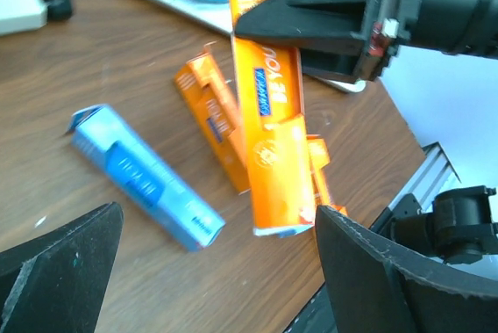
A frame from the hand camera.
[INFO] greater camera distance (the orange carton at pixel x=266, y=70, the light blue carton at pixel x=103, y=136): the light blue carton
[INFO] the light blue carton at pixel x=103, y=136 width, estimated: 1.9 inches
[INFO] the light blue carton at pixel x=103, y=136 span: 6.6 inches
